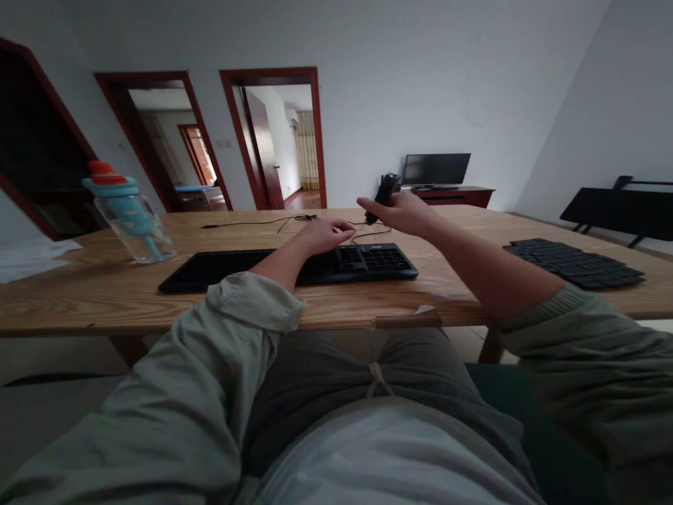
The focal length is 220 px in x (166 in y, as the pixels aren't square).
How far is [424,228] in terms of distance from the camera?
0.271 metres

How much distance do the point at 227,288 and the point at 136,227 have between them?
1.064ft

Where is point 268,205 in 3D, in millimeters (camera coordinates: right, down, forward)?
(-948, -866, 3026)

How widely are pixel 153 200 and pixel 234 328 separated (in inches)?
129.49

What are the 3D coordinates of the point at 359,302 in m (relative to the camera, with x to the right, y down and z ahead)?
(0.034, 0.096, 0.315)

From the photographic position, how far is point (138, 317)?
295mm

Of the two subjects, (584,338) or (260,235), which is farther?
(260,235)

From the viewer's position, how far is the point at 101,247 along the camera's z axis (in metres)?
0.555

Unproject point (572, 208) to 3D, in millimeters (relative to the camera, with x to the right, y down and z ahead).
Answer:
(2289, -561, 2082)

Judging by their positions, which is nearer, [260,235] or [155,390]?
[155,390]

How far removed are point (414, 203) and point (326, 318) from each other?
0.797 ft

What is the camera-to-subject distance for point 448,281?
1.165 ft

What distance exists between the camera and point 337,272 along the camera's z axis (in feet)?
1.231

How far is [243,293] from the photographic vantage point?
23.2 centimetres

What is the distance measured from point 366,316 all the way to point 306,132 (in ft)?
20.510

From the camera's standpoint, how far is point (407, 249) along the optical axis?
18.15 inches

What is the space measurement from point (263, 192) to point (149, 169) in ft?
4.411

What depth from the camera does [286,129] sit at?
4.449 metres

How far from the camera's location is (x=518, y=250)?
441 millimetres

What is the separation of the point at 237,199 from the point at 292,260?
286.7cm
